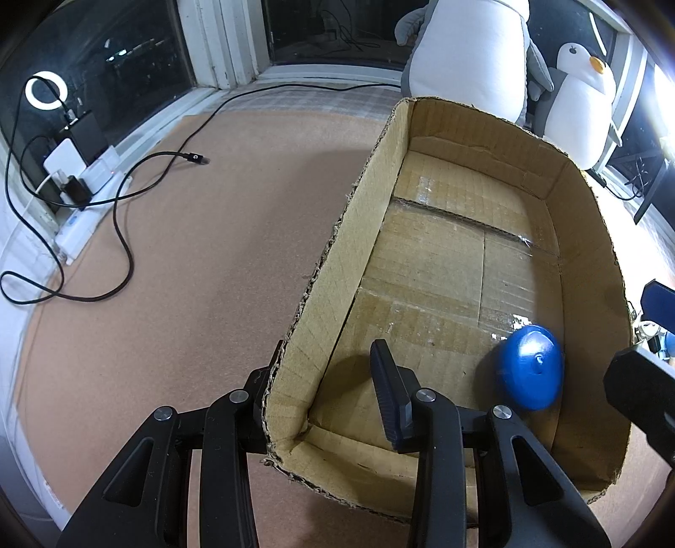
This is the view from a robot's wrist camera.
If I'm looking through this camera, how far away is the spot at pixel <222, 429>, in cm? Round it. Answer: About 6cm.
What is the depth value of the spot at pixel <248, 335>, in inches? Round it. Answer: About 6in.
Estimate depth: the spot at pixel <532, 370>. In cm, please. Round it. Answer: About 10cm.
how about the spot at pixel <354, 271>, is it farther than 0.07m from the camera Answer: Yes.
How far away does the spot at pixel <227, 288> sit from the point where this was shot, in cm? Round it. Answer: About 16cm.
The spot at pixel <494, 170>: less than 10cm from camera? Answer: No.
